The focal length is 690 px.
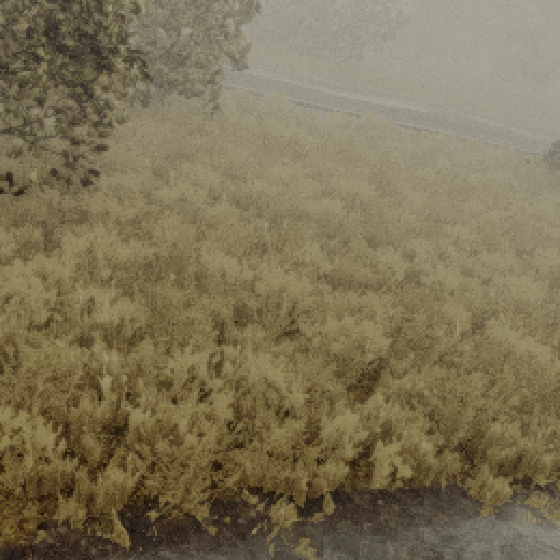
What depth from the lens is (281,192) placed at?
10862 millimetres

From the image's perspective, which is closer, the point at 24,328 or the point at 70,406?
the point at 70,406

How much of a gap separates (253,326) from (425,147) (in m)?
12.0

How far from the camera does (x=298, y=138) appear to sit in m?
14.5

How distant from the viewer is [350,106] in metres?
21.3

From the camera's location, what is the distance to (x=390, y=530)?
4959 millimetres

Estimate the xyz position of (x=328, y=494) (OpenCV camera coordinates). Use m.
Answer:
(0.35, 1.50, 4.81)

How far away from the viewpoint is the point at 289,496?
16.4 feet

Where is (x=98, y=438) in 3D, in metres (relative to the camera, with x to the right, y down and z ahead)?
(-1.32, 1.15, 5.06)

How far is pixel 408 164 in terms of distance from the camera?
50.9 feet

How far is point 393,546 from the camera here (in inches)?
191

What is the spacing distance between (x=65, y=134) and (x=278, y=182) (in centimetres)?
431

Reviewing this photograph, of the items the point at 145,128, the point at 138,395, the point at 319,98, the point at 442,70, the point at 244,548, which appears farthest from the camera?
the point at 442,70

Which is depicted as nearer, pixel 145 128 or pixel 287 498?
pixel 287 498

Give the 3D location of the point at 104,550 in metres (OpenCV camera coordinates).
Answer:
(-1.05, 1.63, 4.19)

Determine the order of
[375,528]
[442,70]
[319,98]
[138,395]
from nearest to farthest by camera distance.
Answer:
1. [375,528]
2. [138,395]
3. [319,98]
4. [442,70]

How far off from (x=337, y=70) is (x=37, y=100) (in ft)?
76.2

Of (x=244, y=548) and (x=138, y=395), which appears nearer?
(x=244, y=548)

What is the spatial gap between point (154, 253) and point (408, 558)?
4.33m

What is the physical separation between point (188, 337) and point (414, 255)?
4875mm

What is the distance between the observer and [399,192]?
40.4ft

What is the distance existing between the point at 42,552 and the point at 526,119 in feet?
112
